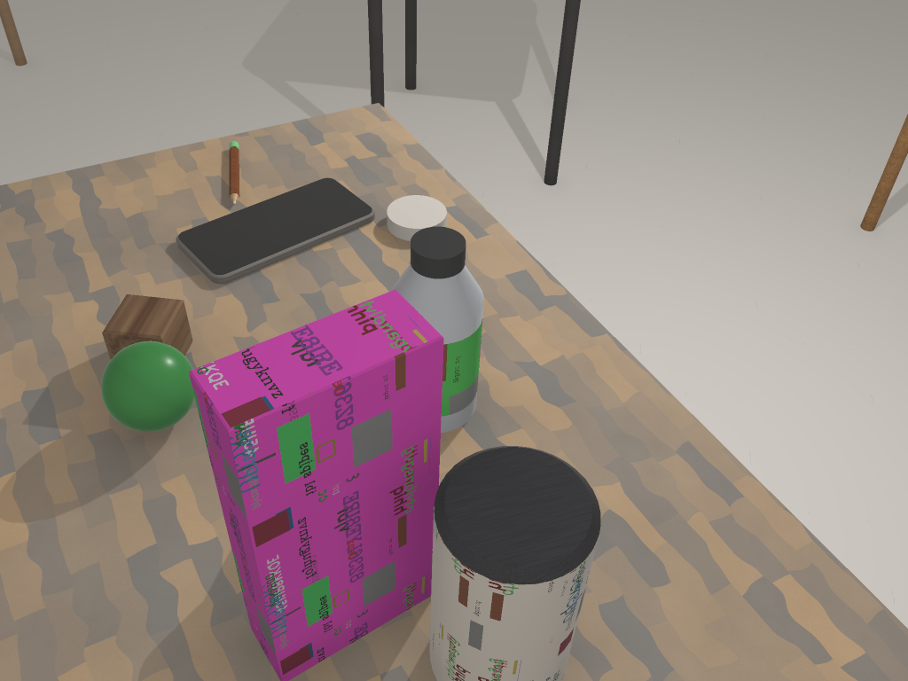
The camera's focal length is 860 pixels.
In the real scene, the ball located at (147, 387) and the phone located at (273, 230) are separated by 213 millimeters, point to point.
The range from the camera to pixel (630, 555) is 464 millimeters.
The distance from the camera to the phone located at (273, 230) comes out to 662 millimeters.
The 3D distance between the box located at (328, 473) and the pencil located at (234, 172) comes to 458 millimeters.
Depth-wise, pixel (846, 144) exceeds the box located at (328, 473) by 1710 millimeters.
